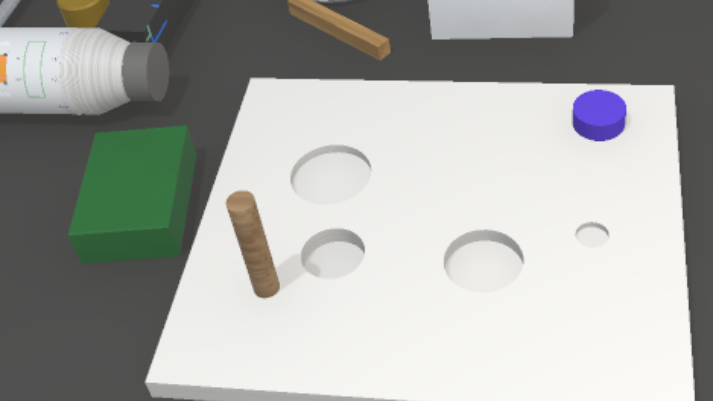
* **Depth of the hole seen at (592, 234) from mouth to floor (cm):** 0.3
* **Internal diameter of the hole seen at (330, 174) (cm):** 3.8
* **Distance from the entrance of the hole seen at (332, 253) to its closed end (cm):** 0.9
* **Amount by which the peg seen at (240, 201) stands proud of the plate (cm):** 5.5
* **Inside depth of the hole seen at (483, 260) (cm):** 0.7
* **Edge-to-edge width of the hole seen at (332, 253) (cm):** 2.8
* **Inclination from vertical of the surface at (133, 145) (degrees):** 90
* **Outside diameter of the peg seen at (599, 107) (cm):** 2.4
